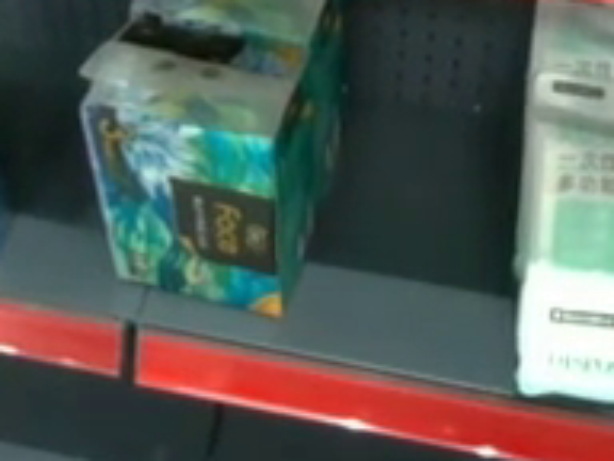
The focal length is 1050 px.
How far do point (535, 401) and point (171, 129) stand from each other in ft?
1.002

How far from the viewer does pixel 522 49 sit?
85.3 centimetres

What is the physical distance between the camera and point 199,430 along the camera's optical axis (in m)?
1.090

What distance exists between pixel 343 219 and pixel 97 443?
0.406 meters

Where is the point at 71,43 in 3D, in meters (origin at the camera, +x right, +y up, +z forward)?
(-0.203, 0.163, 0.900)

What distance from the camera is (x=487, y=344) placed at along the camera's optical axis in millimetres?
757

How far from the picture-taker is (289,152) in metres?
0.677

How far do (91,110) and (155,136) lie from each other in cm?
4.3

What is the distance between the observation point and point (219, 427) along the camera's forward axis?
1.093 meters

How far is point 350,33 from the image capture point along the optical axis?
2.860ft

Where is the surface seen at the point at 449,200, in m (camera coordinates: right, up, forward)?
(0.115, 0.026, 0.848)

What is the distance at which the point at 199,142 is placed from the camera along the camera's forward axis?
0.644 metres

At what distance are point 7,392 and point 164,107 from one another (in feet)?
1.869

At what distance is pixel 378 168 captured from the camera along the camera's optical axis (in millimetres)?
861

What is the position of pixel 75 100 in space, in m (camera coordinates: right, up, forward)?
(-0.200, 0.113, 0.906)

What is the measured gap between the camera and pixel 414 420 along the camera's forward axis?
73.7 cm

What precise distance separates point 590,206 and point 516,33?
185 millimetres
